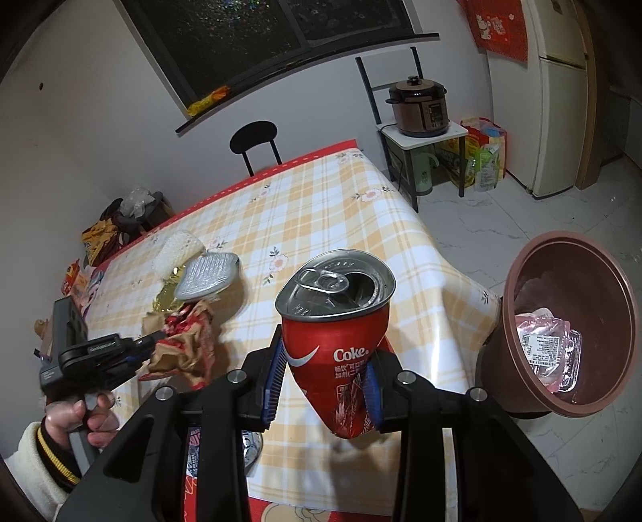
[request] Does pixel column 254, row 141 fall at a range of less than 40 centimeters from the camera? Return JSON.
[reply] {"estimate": false}
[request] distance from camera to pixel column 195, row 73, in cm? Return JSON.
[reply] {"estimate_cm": 92.2}
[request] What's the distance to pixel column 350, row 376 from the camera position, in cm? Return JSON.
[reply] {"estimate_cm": 9.0}
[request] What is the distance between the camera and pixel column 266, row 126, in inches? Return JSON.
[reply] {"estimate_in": 36.1}
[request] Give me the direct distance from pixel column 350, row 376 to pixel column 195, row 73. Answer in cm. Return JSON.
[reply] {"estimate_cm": 155.8}
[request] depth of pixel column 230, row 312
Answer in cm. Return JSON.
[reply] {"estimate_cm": 33.4}
